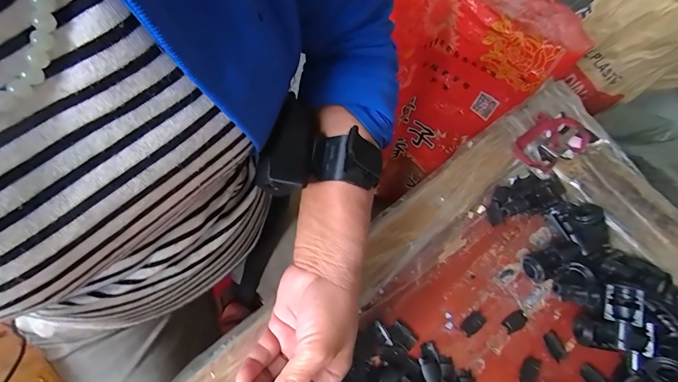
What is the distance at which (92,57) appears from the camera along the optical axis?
0.131 m

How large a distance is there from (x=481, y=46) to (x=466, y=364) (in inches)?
20.76

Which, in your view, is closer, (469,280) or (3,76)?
(3,76)

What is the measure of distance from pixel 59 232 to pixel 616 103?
102.3 centimetres

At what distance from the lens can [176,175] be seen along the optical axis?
0.174m

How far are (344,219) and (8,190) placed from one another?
171 mm

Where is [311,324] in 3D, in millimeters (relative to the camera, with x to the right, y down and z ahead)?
(-18, 84, 216)

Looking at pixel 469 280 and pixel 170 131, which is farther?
pixel 469 280

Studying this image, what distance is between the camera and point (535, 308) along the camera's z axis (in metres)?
0.323

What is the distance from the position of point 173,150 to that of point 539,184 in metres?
0.332

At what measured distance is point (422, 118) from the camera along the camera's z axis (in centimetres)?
79.2

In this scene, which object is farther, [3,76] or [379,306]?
[379,306]

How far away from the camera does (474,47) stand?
61.9 cm

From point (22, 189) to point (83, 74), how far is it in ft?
0.175

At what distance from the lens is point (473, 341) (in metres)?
0.306

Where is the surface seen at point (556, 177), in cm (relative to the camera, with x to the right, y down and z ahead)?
(21.9, -1.4, 34.5)

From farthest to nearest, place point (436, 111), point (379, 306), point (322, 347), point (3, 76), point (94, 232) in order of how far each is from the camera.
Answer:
point (436, 111) > point (379, 306) > point (322, 347) > point (94, 232) > point (3, 76)

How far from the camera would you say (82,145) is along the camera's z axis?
0.148 m

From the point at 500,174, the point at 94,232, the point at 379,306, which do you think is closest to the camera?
the point at 94,232

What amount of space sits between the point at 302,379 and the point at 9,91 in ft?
0.655

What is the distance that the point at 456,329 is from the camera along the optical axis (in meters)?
0.308

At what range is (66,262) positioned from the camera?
6.17 inches

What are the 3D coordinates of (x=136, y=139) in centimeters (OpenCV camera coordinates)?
(-9.3, -2.4, 15.7)
